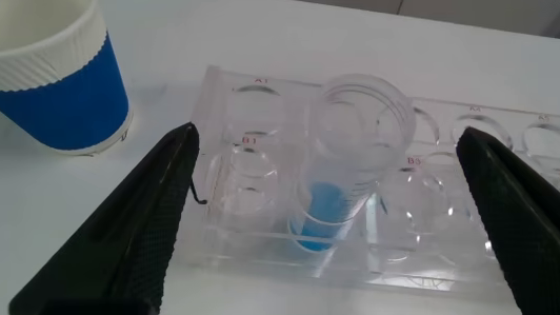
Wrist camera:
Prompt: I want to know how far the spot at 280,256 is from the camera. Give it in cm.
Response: 19.3 cm.

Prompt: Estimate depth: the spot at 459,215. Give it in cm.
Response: 15.6 cm.

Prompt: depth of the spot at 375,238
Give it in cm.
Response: 16.8 cm.

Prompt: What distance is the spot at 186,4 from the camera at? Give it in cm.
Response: 30.4 cm.

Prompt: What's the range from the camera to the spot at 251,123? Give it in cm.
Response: 16.1 cm.

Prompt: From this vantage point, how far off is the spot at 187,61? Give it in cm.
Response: 26.8 cm.

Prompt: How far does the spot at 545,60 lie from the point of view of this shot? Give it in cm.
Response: 29.2 cm.

